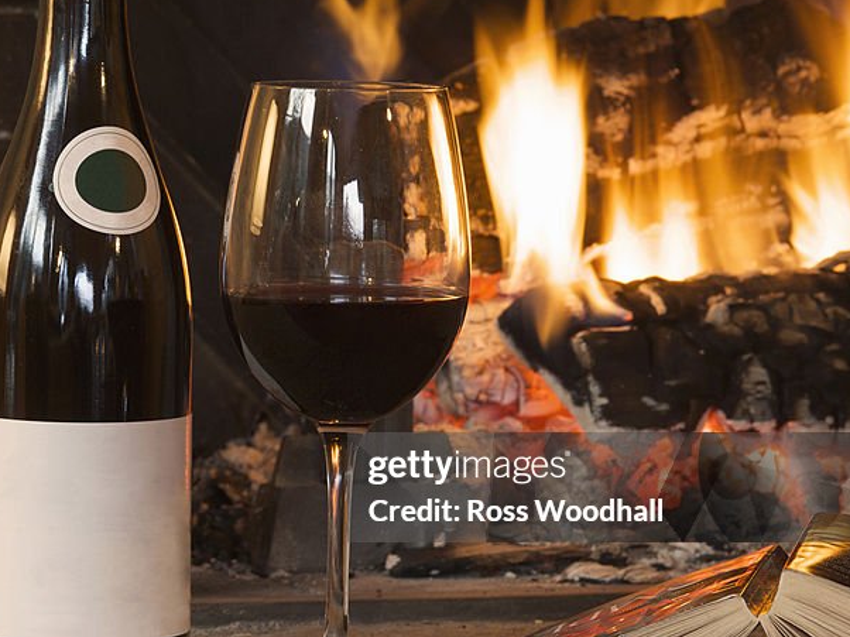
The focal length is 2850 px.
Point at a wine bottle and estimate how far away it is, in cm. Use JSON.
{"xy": [81, 348], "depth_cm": 106.3}
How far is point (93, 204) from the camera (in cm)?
107.0
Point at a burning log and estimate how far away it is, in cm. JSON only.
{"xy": [685, 108], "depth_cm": 143.4}
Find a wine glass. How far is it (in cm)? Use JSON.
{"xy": [343, 308], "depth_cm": 97.5}
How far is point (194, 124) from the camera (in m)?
1.413
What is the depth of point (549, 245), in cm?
140.7
